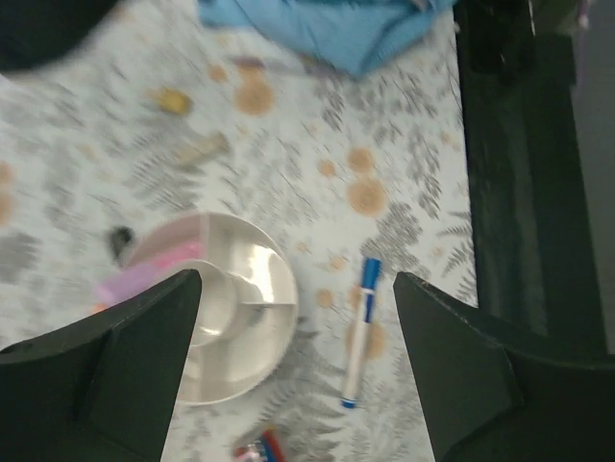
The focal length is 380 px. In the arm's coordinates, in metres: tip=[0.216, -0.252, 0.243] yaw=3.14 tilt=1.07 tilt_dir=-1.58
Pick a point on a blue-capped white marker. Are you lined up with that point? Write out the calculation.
Blue-capped white marker: pixel (372, 265)
Going straight down, the gripper lands at: (299, 297)
Gap right in the image: about 0.073 m
Gap up in the image: about 0.031 m
Image right, in the arm's axes = (cos(yaw), sin(yaw)) = (cos(3.14), sin(3.14)) = (-1.000, 0.002)
Image up, in the arm's axes = (-sin(yaw), cos(yaw)) = (-0.002, -1.000)
Move = gap right * image right + gap up * image up = 0.073 * (-1.000, 0.002) + 0.031 * (-0.002, -1.000) = (-0.073, -0.031) m
Target = tip + move = (0.216, -0.252) + (-0.073, -0.031) = (0.143, -0.283) m
Length of the move = sqrt((-0.073)^2 + (-0.031)^2) = 0.079 m
Lined up (within 0.02 m)? 0.079 >= 0.02, so no
